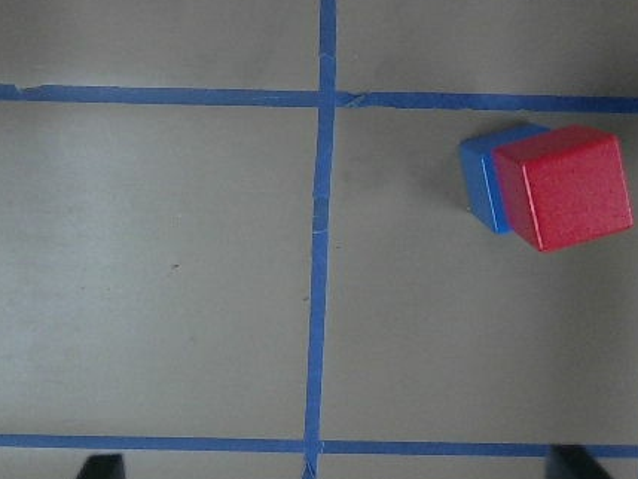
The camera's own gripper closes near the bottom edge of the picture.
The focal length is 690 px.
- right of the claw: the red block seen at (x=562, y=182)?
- Yep
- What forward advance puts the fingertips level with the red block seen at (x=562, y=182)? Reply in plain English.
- 18.5 centimeters from the fingertips.
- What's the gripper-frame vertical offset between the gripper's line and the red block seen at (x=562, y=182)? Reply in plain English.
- Move 5.8 centimeters up.
